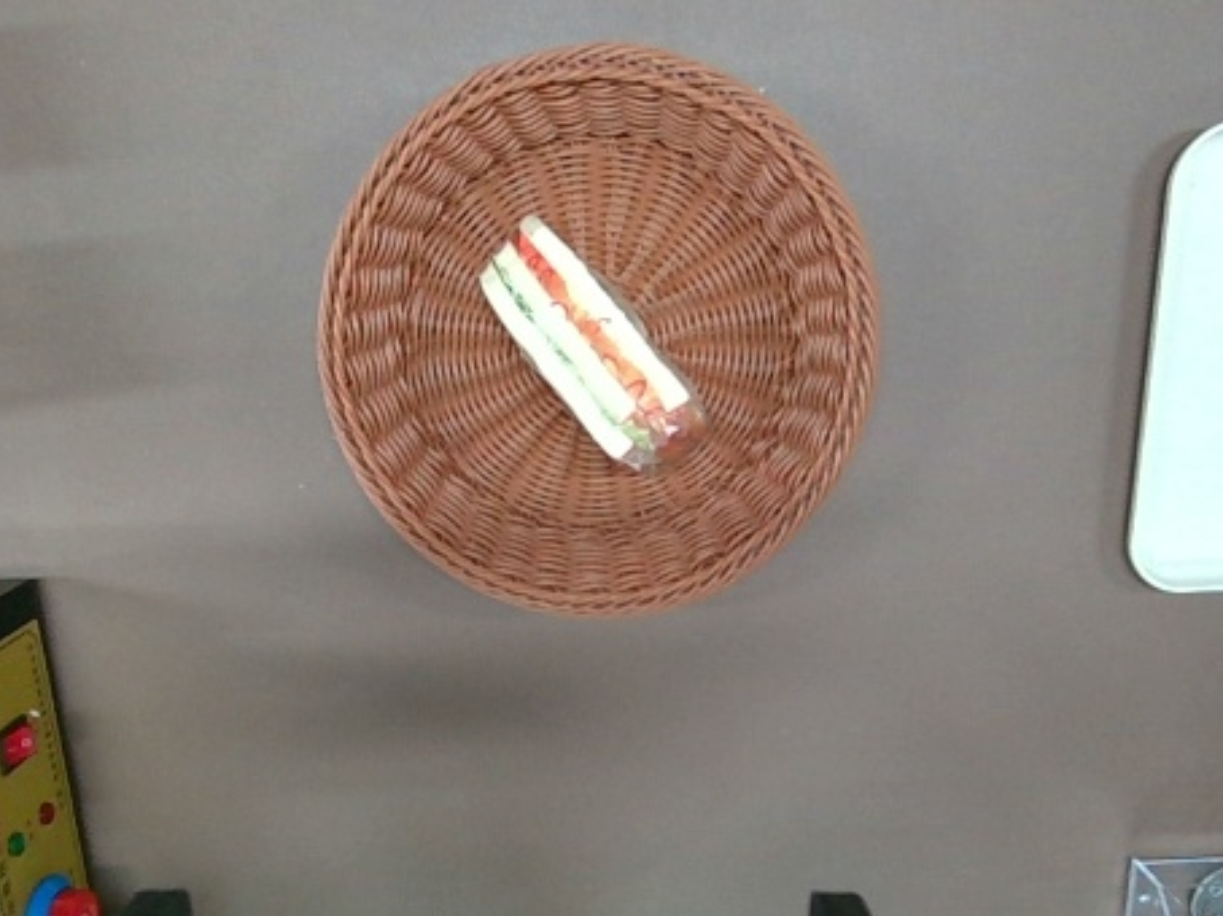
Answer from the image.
### Which is more likely to get stuck when fed through a small hole, the basket located at x=424, y=464 or the sandwich?
the basket

### If both sat the same distance from one lamp, which of the sandwich or the basket located at x=424, y=464 would cast the larger shadow?
the basket

